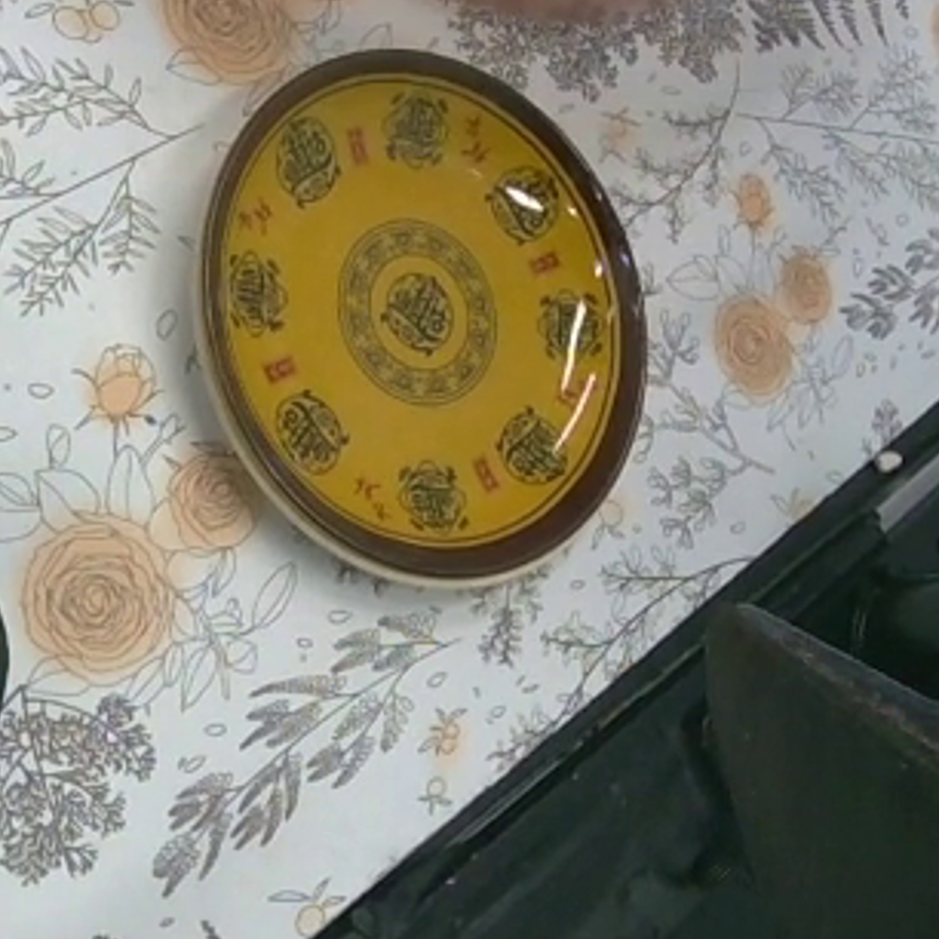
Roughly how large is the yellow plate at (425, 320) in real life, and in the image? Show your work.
Physical size ≈ 15.1 cm
Opposite edges: (421, 53), (421, 578)
Size in pixels = 578 − 53 = 525 px
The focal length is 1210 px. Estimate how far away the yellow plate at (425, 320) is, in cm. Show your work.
Distance from the camera = focal length × physical size ÷ size in pixels = 1210 × 15.1 ÷ 525 = 34.8 cm
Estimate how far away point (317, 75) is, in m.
0.326
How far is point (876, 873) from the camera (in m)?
0.101
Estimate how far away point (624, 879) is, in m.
0.377
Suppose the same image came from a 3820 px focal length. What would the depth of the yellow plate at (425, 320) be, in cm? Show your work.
Distance from the camera = focal length × physical size ÷ size in pixels = 3820 × 15.1 ÷ 525 = 109.9 cm
